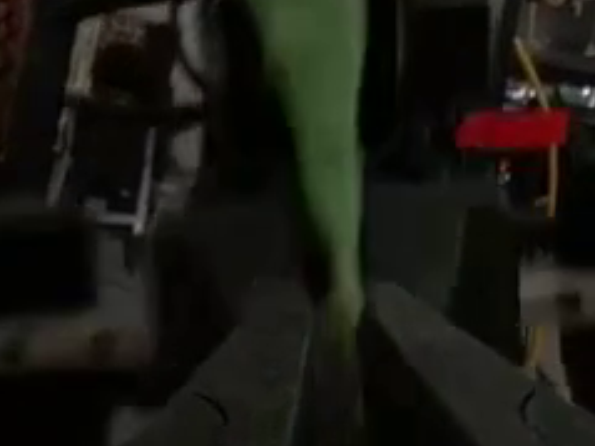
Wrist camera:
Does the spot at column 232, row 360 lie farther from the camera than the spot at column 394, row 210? no
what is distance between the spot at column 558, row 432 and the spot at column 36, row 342 13.4 centimeters
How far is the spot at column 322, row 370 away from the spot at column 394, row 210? 5.6 centimeters
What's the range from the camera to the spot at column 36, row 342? 17.5 centimeters
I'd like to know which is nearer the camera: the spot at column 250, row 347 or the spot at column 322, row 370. the spot at column 250, row 347
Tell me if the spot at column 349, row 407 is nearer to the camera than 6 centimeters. no
